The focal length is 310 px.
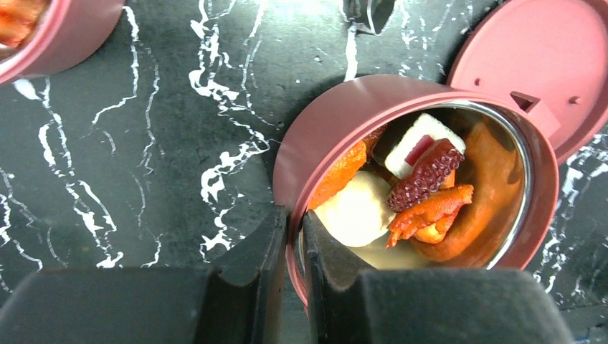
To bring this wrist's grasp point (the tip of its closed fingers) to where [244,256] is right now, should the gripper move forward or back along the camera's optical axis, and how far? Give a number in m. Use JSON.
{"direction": "back", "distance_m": 0.065}

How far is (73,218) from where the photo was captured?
8.64 inches

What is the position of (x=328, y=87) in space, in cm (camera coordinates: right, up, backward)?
(2.1, 6.0, -21.2)

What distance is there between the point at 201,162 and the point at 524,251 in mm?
210

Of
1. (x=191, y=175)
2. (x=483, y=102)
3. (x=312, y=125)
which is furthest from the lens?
(x=191, y=175)

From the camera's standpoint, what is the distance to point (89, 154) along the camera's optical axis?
203 millimetres

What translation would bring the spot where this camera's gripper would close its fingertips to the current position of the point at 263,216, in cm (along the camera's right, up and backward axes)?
(-2.5, -1.5, -9.7)

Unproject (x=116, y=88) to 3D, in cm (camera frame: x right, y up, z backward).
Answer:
(-11.2, 5.3, -18.9)

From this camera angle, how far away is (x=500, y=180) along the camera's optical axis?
0.18m

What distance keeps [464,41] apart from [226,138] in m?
0.18

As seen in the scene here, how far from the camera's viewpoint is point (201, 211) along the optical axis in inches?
9.25

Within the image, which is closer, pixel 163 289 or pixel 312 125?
pixel 163 289

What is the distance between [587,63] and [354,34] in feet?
0.60

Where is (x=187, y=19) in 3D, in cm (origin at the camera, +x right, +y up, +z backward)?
(-6.5, 9.1, -18.1)

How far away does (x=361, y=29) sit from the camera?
0.656 ft

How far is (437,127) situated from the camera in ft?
0.58

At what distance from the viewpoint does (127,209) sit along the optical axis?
22.4 cm

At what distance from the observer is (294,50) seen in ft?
0.65

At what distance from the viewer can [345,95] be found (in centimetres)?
16.8

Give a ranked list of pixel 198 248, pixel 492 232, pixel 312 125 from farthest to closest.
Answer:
pixel 198 248 > pixel 492 232 > pixel 312 125

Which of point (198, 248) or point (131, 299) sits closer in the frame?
point (131, 299)

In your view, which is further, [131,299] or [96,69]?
[96,69]

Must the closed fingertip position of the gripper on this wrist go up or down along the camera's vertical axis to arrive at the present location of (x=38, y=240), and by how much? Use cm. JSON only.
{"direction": "down", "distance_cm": 3.0}

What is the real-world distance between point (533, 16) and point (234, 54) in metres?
0.20

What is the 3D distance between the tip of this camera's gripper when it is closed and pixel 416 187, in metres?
0.08

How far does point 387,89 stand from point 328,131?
38mm

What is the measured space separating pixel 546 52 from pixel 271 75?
0.660 ft
